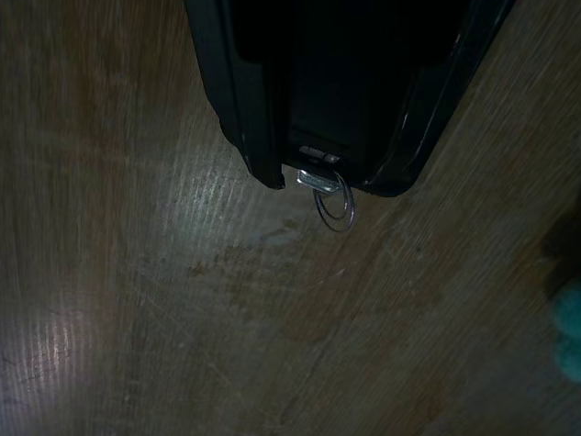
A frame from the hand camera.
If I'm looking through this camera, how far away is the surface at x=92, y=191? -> about 15.2 cm
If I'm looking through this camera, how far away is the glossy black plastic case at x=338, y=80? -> about 7.7 cm
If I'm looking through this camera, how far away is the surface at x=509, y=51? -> about 13.3 cm
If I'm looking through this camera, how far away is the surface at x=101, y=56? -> about 12.6 cm
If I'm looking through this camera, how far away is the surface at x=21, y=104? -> about 13.2 cm
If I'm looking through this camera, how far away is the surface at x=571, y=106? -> about 14.6 cm
